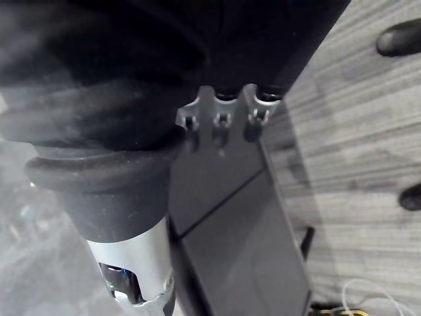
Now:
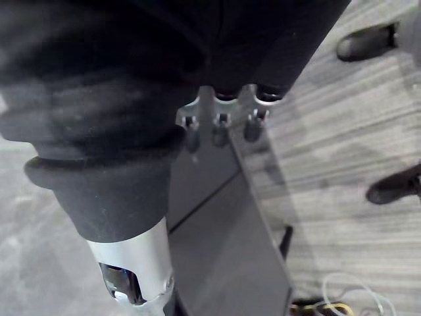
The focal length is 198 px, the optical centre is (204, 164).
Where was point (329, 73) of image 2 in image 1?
[367, 67]
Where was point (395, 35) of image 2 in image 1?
out of view
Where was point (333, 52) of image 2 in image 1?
[372, 45]
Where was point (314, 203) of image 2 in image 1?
[340, 206]
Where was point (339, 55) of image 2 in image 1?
[378, 49]
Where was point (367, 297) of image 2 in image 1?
[389, 307]
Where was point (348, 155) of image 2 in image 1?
[381, 156]
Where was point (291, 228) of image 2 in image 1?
[312, 229]
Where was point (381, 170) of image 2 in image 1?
[417, 175]
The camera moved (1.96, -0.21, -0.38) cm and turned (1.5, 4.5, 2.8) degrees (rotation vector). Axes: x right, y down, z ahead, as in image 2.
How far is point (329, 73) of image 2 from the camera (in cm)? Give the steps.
In image 1: (367, 67)
Lens distortion: small
Without the rotation = (367, 67) rotated by (-1.5, -4.5, -2.8) degrees = (336, 72)
Parallax in x = 336 - 329 = 7 px, too small to triangulate
Depth by eye ≈ 51.5 cm
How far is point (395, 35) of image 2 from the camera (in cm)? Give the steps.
In image 1: out of view, so can't triangulate
Depth by eye ≈ 42.4 cm
